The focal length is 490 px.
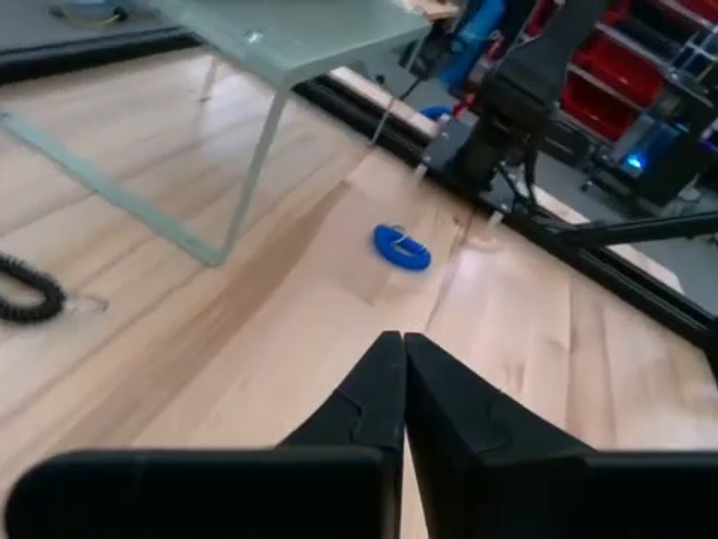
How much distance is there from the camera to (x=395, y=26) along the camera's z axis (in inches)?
16.86

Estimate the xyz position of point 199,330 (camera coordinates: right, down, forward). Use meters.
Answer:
(-0.098, 0.037, 0.299)

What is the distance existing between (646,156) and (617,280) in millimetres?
3247

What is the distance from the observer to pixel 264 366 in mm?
300

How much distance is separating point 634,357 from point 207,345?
0.44 meters

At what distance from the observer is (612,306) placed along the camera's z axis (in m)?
0.56

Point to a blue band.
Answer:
(400, 246)

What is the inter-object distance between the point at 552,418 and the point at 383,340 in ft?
1.09

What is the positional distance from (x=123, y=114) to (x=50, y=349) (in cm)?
25.3

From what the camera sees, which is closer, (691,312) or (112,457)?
(112,457)

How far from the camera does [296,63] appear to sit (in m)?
0.26

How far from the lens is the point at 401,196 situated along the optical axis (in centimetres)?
53.2

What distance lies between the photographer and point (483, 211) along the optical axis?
0.59 m

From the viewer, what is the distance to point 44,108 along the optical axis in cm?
38.4

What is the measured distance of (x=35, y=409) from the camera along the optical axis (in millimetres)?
227

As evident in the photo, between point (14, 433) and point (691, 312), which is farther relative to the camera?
point (691, 312)

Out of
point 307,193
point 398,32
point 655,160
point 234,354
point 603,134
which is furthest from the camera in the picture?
point 603,134

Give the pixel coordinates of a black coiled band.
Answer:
(8, 285)

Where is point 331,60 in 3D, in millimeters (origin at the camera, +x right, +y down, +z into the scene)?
(-17, -129, 300)
